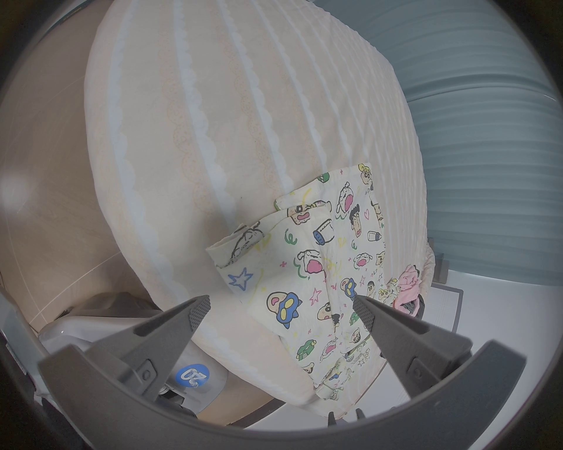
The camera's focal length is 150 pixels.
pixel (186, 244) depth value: 12.1cm.
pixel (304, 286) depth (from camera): 18.1cm.
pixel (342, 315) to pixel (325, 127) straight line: 35.3cm.
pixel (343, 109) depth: 24.0cm.
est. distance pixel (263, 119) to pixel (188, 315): 19.5cm.
